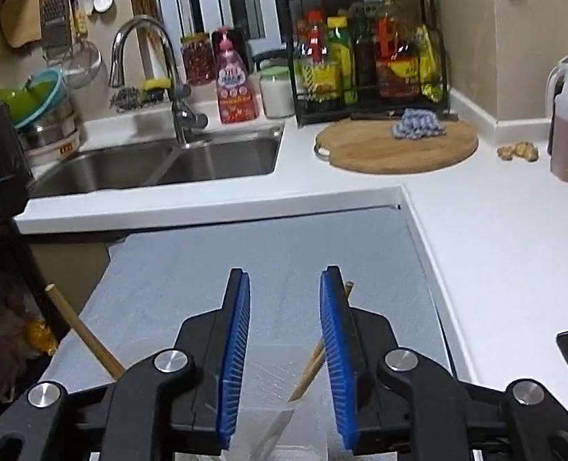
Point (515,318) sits 39 cm from the camera.
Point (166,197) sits 79 cm from the camera.
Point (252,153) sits 107 cm from the camera.
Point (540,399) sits 7 cm from the camera.
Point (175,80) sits 106 cm from the camera.
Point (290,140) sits 98 cm from the camera.
